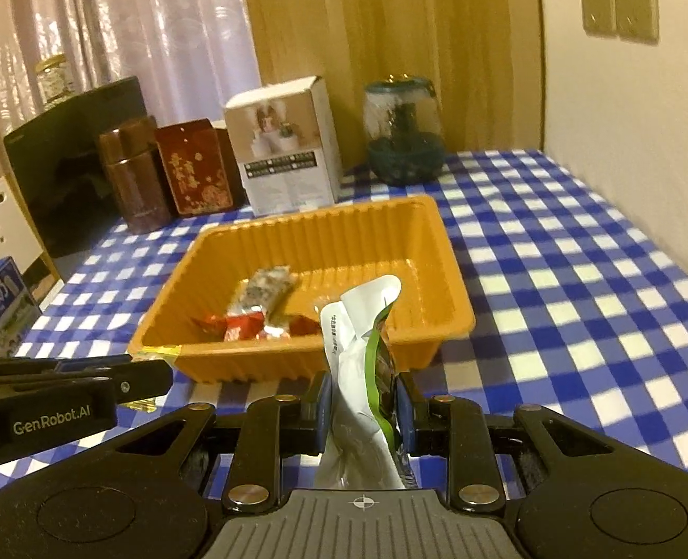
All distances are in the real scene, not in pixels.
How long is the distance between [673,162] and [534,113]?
1.204ft

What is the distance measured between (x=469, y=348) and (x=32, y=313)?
1.054 m

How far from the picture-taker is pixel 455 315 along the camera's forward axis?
26.4cm

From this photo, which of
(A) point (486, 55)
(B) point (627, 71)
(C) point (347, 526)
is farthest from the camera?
(A) point (486, 55)

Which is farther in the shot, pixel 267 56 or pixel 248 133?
pixel 267 56

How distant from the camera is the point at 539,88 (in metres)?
0.611

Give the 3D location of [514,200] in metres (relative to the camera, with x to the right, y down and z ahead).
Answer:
(0.246, -0.115, 0.521)

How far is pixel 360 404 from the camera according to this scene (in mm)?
120

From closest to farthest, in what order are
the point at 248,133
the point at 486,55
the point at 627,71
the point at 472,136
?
1. the point at 627,71
2. the point at 248,133
3. the point at 486,55
4. the point at 472,136

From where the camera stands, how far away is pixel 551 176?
57.4cm

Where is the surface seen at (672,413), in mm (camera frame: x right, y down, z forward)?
(253, 103, 211)

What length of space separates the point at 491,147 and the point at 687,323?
1.677 feet

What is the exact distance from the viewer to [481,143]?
2.240ft

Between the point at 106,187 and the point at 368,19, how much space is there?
2.242 feet

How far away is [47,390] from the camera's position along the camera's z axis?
3.63 inches

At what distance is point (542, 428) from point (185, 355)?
264mm

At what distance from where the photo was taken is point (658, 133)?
0.339 metres

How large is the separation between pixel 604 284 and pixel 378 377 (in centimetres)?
34.2

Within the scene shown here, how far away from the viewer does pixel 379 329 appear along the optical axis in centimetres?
14.3

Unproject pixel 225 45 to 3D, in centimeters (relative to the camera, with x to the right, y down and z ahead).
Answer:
(-47.3, -91.2, 128.5)

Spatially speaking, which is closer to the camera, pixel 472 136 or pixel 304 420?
pixel 304 420

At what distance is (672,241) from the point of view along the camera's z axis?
352mm

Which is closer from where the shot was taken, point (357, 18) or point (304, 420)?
point (304, 420)
